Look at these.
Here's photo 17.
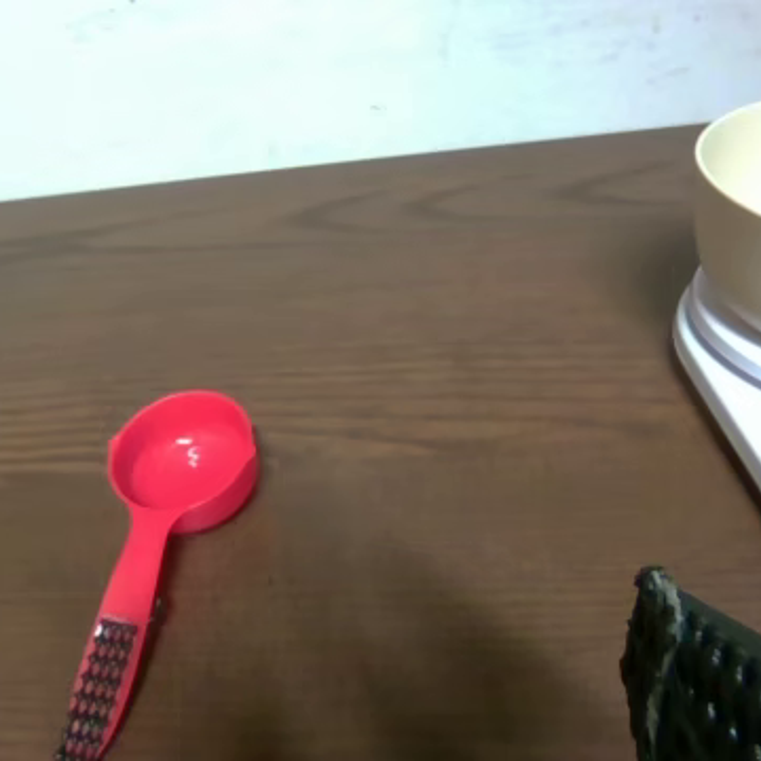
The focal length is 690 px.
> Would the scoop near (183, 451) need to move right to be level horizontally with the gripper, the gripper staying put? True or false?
True.
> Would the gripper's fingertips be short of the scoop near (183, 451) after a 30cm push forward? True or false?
False.
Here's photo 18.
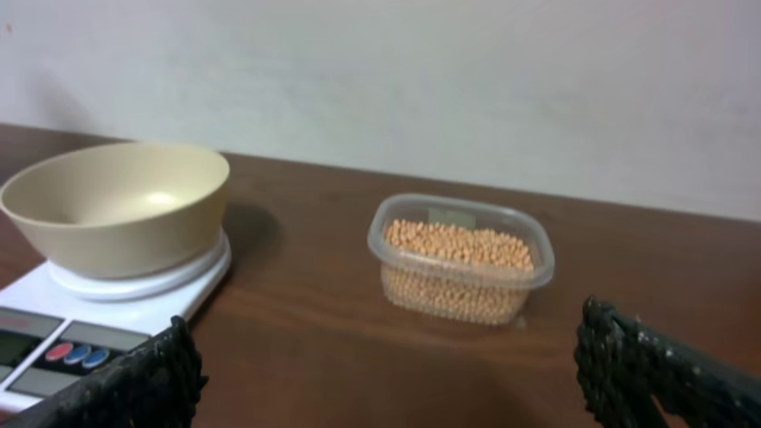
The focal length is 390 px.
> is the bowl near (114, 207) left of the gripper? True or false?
True.
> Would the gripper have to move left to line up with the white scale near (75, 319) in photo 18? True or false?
True.
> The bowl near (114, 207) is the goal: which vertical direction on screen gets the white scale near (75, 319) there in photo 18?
Up.
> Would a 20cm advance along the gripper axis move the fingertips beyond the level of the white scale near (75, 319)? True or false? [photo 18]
True.
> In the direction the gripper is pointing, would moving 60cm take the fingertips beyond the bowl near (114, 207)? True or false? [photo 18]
True.
